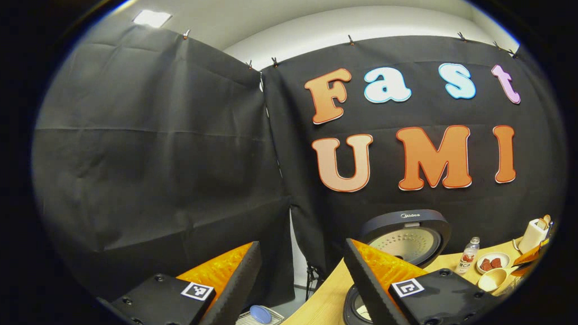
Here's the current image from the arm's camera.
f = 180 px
What's the range from the camera to the lid near [406, 237], in millimetres? Leave out the unit.
284

How much farther into the scene does the surface at [317, 181] lie than the surface at [253, 192], in millimetres? Leave out the unit.
158

Find which of the surface at [297, 231] and the surface at [274, 33] lies farther from the camera.
surface at [274, 33]

What distance separates the surface at [292, 51] from the camera, in millimetres? Leave out the unit.
1175

Which is farther out, the surface at [318, 46] or the surface at [164, 227]?
surface at [318, 46]

